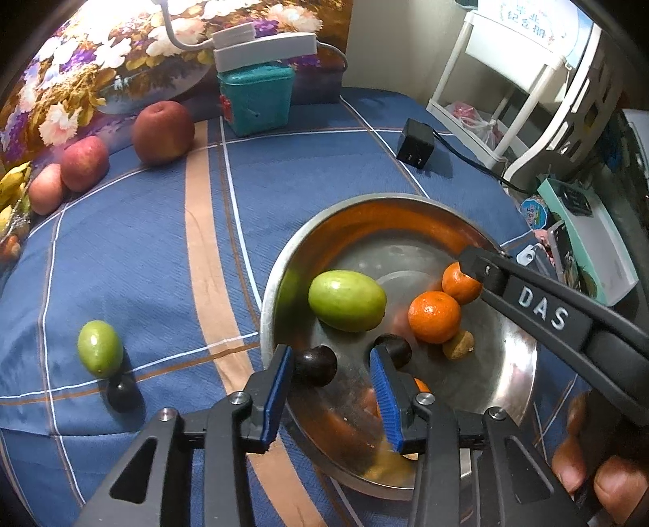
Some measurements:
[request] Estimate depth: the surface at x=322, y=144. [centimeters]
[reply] The distance from the camera to the surface at x=322, y=144 is 26.0 centimeters.
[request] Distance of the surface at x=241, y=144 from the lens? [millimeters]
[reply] The estimated depth of the surface at x=241, y=144 from the camera is 239 millimeters.
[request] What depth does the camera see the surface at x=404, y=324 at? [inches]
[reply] In camera coordinates, the surface at x=404, y=324 has a depth of 7.3 inches.
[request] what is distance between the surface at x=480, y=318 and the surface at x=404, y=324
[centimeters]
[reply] The straight-line distance between the surface at x=480, y=318 and the surface at x=404, y=324 is 8.2 centimeters.
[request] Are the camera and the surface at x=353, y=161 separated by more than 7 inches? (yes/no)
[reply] Yes.
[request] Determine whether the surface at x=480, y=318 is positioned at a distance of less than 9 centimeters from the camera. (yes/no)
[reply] No.
